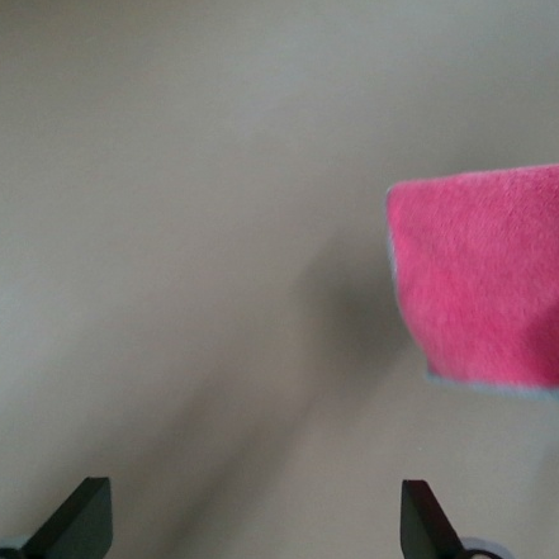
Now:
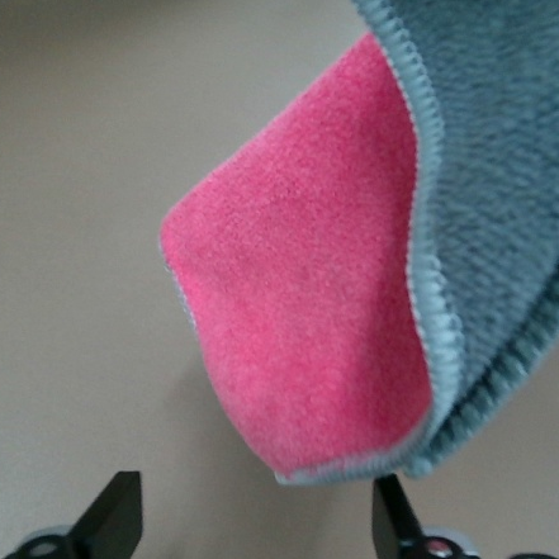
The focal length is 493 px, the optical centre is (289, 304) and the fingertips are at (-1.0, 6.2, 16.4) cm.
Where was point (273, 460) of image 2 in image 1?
[461, 374]
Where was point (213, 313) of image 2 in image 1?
[417, 269]
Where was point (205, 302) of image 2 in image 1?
[412, 260]
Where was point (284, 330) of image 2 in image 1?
[481, 302]
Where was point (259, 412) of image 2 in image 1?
[457, 344]
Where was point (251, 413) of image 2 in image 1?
[450, 343]
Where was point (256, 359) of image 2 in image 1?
[455, 312]
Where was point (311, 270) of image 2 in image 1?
[515, 277]
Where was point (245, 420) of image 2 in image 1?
[442, 345]
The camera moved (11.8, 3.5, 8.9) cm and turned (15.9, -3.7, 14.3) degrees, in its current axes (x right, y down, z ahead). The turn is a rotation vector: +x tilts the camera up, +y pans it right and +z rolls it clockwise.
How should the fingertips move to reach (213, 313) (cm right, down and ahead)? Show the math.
In image 1: (417, 269)
Lens distortion: small
Corrected for the turn = (417, 269) rotated by (-15.9, 3.7, -14.3) degrees = (457, 371)
Parallax in x = 457 - 213 = 244 px
Pixels from centre = 457 - 289 = 168 px
Depth = (focal length × move right - pixels from centre × move ahead) / parallax = (493 × 11.8 - 168 × 8.9) / 244 = (5817.4 - 1495.2) / 244 = 4322.2 / 244 = 17.7 cm
Right of the camera = (x - centre x) × depth / focal length = (213 - 289) × 17.7 / 493 = -2.7 cm
Down from the camera = (y - centre y) × depth / focal length = (313 - 304) × 17.7 / 493 = 0.3 cm
Offset = (right, down, depth) - fingertips = (-2.7, 0.3, 17.7) - (-1.0, 6.2, 16.4) = (-1.7, -5.9, 1.3) cm
Is that point where the fingertips would close? no
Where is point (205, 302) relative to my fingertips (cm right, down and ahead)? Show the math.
In image 1: (412, 260)
Lens distortion: small
Corrected for the turn = (412, 260) rotated by (-15.9, 3.7, -14.3) degrees = (449, 363)
Parallax in x = 449 - 205 = 244 px
Pixels from centre = 449 - 289 = 160 px
Depth = (focal length × move right - pixels from centre × move ahead) / parallax = (493 × 11.8 - 160 × 8.9) / 244 = (5817.4 - 1424) / 244 = 4393.4 / 244 = 18.0 cm
Right of the camera = (x - centre x) × depth / focal length = (205 - 289) × 18.0 / 493 = -3.1 cm
Down from the camera = (y - centre y) × depth / focal length = (302 - 304) × 18.0 / 493 = -0.1 cm
Offset = (right, down, depth) - fingertips = (-3.1, -0.1, 18.0) - (-1.0, 6.2, 16.4) = (-2.1, -6.3, 1.6) cm
Is that point where the fingertips would close? no
